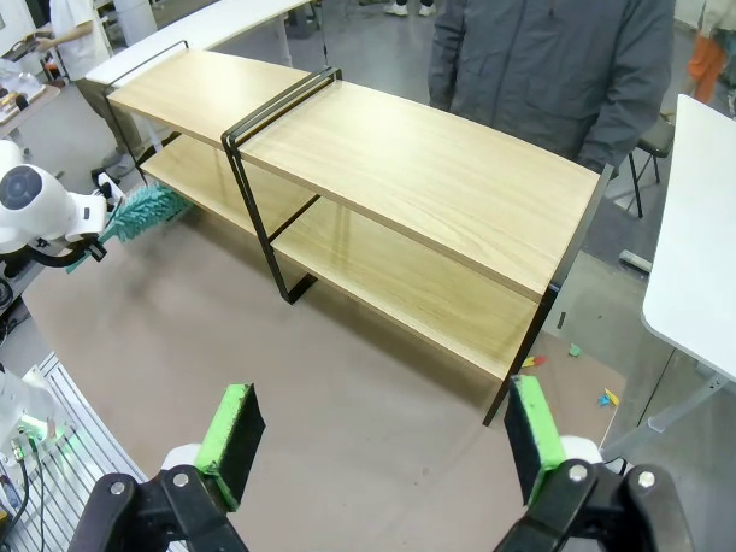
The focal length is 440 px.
Need depth of the spot at pixel x=289, y=374 from the camera. In inches, please. Roughly is fine.
27 inches
From the spot at pixel x=692, y=424, how far is the spot at pixel x=445, y=366 in inches? Roughly is fine.
50 inches
In terms of distance from the camera, does the spot at pixel x=692, y=424 exceed the spot at pixel x=299, y=453? Answer yes or no.
Yes
Which is the far one, the spot at pixel x=104, y=265 or the spot at pixel x=445, y=366?
The spot at pixel x=104, y=265
Depth ordering question: the spot at pixel x=546, y=43 in front of the spot at pixel x=130, y=170 relative to the camera? Answer yes or no.
Yes
